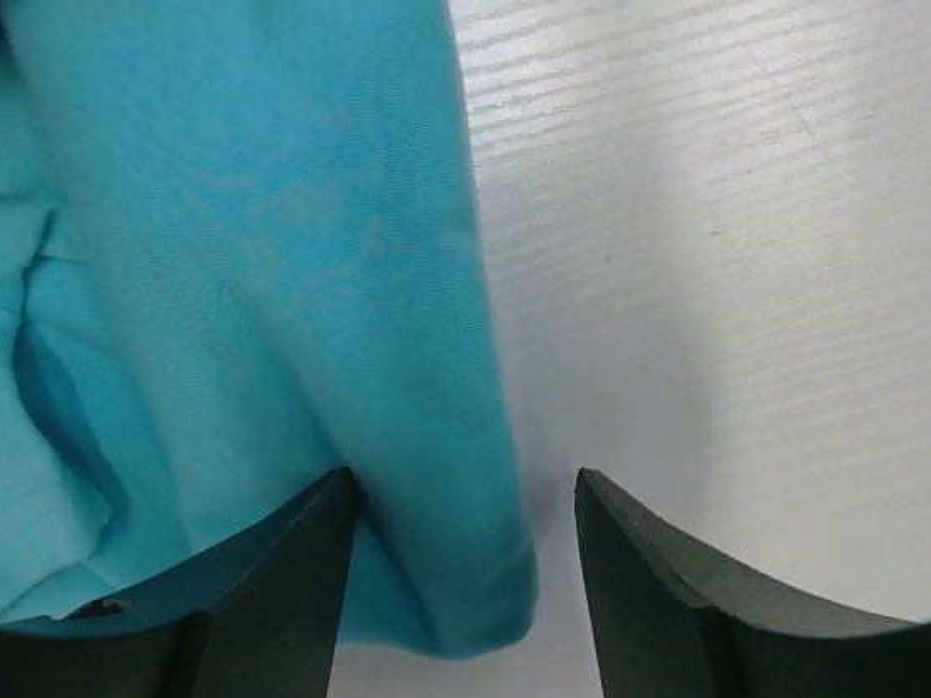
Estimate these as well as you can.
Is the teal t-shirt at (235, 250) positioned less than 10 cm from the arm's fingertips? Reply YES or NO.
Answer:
YES
